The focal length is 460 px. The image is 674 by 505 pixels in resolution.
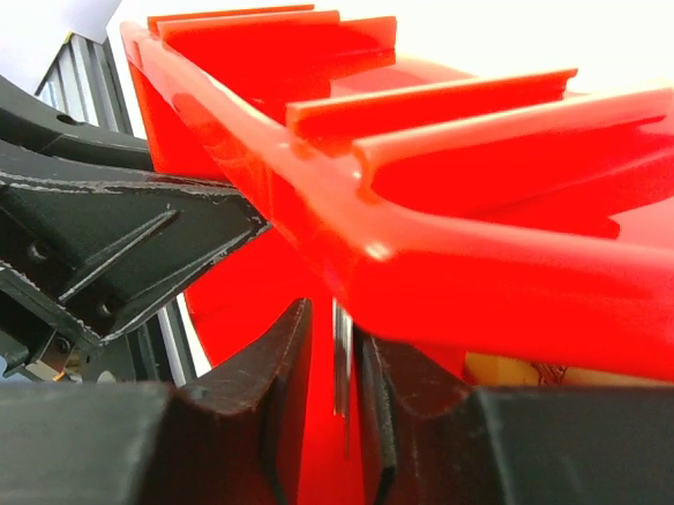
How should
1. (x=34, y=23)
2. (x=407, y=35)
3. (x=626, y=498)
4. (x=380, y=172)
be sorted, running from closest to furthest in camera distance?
(x=626, y=498)
(x=380, y=172)
(x=407, y=35)
(x=34, y=23)

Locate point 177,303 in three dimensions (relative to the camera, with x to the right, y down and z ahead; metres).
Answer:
(-0.107, 0.034, 0.304)

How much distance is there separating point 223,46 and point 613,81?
0.440 feet

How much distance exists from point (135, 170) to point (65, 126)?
0.094 feet

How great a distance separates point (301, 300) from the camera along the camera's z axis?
0.474 feet

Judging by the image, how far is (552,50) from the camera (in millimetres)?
174

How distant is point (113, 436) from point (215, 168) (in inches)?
5.52

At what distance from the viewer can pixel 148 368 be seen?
0.997 feet

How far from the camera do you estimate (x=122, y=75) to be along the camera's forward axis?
1.316 feet

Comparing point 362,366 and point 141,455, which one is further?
point 362,366

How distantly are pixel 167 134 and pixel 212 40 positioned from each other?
0.039m

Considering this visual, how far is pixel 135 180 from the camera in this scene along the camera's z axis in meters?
0.148

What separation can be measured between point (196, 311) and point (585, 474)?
175 millimetres

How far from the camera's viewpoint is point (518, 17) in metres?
0.184

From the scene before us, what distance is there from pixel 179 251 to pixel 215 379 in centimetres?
9.2

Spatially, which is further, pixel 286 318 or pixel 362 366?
pixel 286 318

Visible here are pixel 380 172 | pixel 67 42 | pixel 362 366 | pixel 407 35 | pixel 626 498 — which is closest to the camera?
pixel 626 498

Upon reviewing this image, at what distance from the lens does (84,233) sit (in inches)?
6.13

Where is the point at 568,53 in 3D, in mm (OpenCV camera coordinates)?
(88, -76, 170)

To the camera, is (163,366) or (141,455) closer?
(141,455)

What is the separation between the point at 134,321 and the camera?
0.165 meters

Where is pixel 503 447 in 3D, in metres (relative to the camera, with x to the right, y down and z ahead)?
(0.011, 0.013, 0.031)

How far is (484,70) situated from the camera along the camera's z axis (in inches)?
7.52
